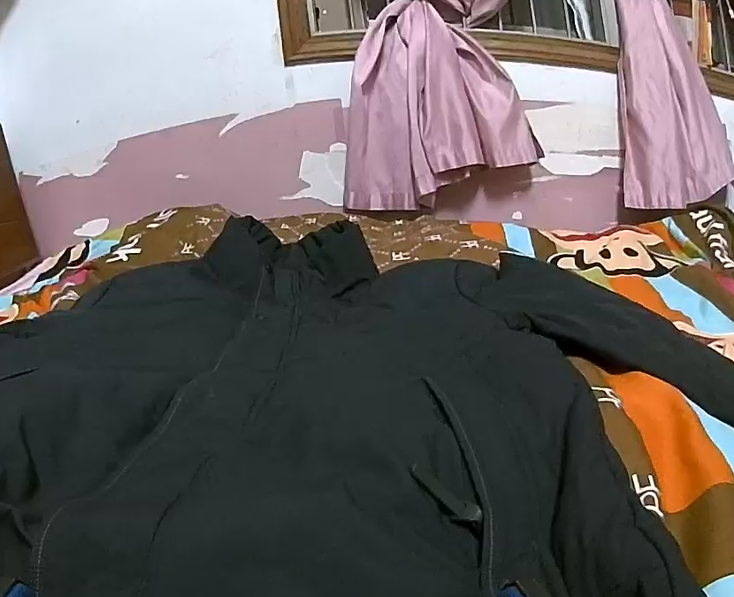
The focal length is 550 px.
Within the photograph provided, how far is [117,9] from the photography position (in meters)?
1.283

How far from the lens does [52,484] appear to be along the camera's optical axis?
0.228m

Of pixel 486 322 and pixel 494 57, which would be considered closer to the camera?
pixel 486 322

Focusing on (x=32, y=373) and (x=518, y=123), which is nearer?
(x=32, y=373)

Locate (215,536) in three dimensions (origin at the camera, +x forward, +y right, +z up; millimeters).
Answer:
(186, -57, -90)

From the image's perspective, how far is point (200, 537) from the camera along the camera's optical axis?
185mm

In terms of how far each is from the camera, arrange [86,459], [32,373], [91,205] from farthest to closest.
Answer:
[91,205] > [32,373] > [86,459]

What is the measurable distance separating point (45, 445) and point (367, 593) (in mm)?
195

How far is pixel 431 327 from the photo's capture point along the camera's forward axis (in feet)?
1.612

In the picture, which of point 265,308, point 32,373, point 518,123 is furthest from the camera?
point 518,123

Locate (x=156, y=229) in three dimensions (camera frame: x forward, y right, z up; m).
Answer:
(1.121, -0.448, 0.164)

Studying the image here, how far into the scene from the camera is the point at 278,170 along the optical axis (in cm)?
141.5

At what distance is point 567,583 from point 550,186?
4.289 ft

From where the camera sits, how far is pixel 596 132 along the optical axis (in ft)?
4.361

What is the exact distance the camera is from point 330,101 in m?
1.361

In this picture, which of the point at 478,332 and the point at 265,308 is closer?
the point at 478,332

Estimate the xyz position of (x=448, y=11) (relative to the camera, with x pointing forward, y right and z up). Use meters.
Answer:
(1.291, 0.243, 0.766)

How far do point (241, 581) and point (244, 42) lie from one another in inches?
55.99

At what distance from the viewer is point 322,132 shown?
54.42 inches

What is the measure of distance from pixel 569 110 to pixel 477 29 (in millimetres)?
309

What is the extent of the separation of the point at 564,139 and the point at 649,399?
1.116 m

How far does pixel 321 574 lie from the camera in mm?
176

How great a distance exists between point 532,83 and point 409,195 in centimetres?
46.2
